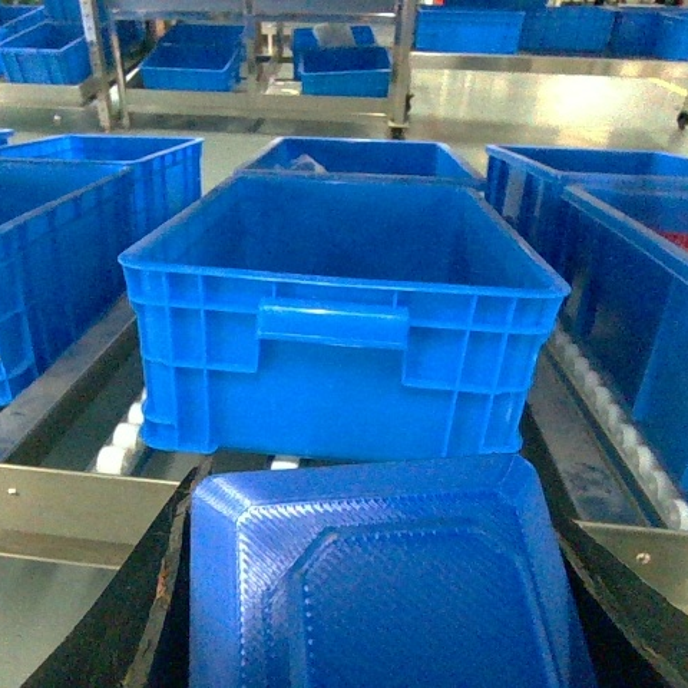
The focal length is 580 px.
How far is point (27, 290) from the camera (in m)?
0.547
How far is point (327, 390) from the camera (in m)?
0.436
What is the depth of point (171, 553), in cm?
7.3
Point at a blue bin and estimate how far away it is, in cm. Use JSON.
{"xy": [327, 318], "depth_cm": 39.4}
